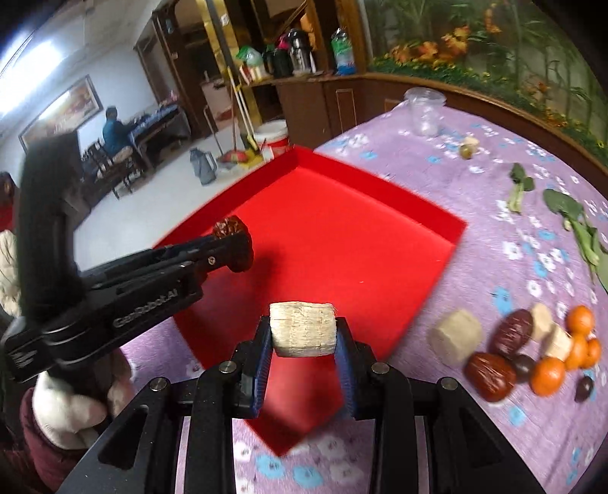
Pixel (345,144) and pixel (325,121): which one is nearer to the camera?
pixel (345,144)

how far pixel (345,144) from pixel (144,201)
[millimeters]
2706

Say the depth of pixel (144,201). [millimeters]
2214

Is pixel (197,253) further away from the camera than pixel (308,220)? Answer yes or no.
No

